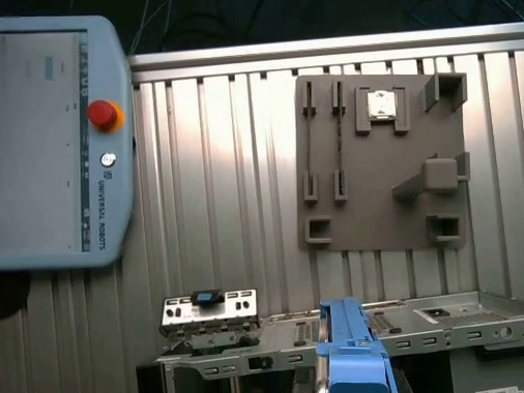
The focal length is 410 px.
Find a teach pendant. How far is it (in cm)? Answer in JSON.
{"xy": [44, 142], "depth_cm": 47.4}
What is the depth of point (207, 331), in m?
0.377
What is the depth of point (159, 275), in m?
0.502
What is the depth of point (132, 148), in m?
0.479
